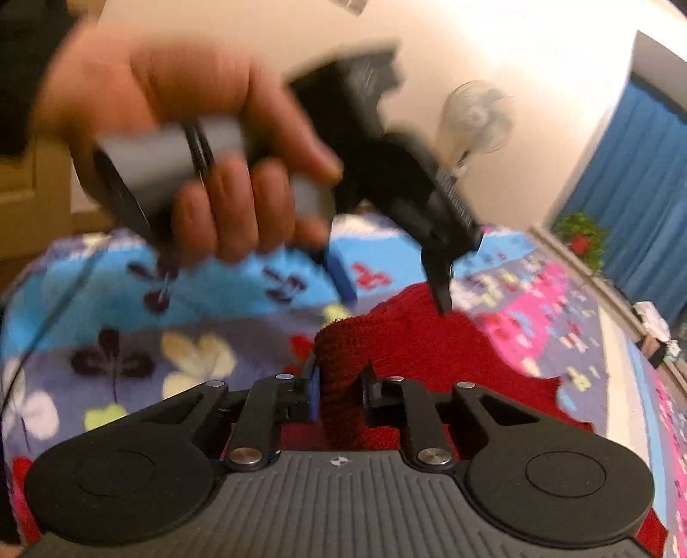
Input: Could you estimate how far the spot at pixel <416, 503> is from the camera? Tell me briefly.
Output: Approximately 4.4 centimetres.
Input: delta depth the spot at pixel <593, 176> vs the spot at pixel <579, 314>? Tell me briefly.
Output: Around 103.2 centimetres, I think.
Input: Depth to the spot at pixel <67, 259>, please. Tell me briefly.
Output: It's about 22.3 centimetres away.
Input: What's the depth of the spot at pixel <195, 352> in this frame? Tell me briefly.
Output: Around 22.0 centimetres.
